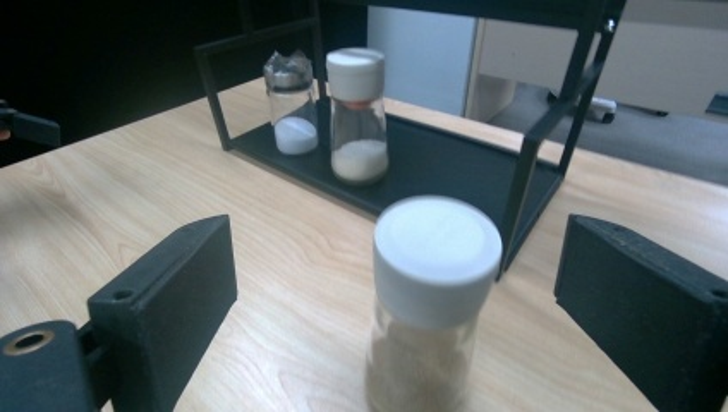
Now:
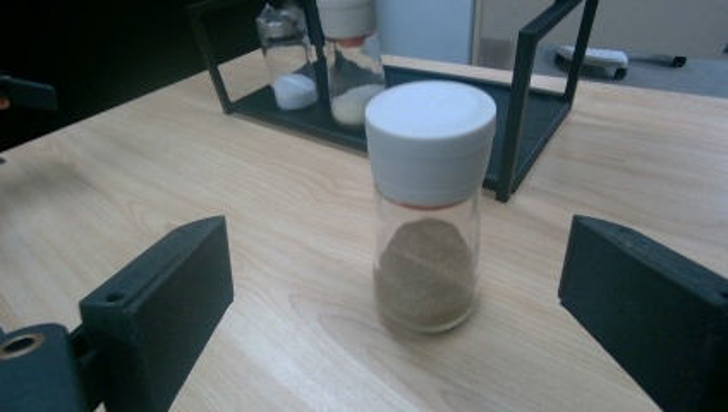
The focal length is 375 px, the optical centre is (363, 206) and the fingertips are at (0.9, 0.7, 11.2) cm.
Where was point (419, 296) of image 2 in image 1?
[410, 393]
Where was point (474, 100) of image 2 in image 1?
[479, 232]
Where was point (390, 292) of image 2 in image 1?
[381, 386]
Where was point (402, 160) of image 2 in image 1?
[409, 289]
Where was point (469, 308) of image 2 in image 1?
[457, 408]
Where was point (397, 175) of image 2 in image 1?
[401, 304]
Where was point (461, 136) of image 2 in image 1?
[466, 283]
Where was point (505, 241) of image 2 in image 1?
[495, 326]
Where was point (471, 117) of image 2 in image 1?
[476, 258]
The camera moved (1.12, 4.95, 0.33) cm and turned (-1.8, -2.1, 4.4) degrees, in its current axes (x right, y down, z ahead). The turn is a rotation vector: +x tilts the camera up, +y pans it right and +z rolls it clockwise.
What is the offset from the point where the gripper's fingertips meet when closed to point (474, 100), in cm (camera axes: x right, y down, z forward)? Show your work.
Match in image 1: (479, 232)
Lens distortion: small
With the camera's turn undone = (479, 232) rotated by (1.8, 2.1, -4.4) degrees = (495, 211)
Parallax in y = 211 - 100 = 111 px
Pixels from centre = 211 - 206 = 5 px
Depth = (focal length * move down - pixels from centre * move ahead) / parallax = (375 * 4.95 - 5 * 0.33) / 111 = (1856.25 - 1.65) / 111 = 1854.6 / 111 = 16.7 cm
Right of the camera = (x - centre x) * depth / focal length = (474 - 363) * 16.7 / 375 = 4.9 cm
Down from the camera = (y - centre y) * depth / focal length = (100 - 206) * 16.7 / 375 = -4.7 cm
From the fingertips = (right, down, depth) - fingertips = (4.9, -4.7, 16.7) - (0.9, 0.7, 11.2) = (4.0, -5.4, 5.5) cm
Between the fingers? no
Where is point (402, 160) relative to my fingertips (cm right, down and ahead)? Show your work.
Match in image 1: (409, 289)
Lens distortion: small
With the camera's turn undone = (409, 289) rotated by (1.8, 2.1, -4.4) degrees = (428, 273)
Parallax in y = 273 - 160 = 113 px
Pixels from centre = 273 - 206 = 67 px
Depth = (focal length * move down - pixels from centre * move ahead) / parallax = (375 * 4.95 - 67 * 0.33) / 113 = (1856.25 - 22.11) / 113 = 1834.14 / 113 = 16.2 cm
Right of the camera = (x - centre x) * depth / focal length = (402 - 363) * 16.2 / 375 = 1.7 cm
Down from the camera = (y - centre y) * depth / focal length = (160 - 206) * 16.2 / 375 = -2.0 cm
From the fingertips = (right, down, depth) - fingertips = (1.7, -2.0, 16.2) - (0.9, 0.7, 11.2) = (0.8, -2.7, 5.0) cm
Between the fingers? no
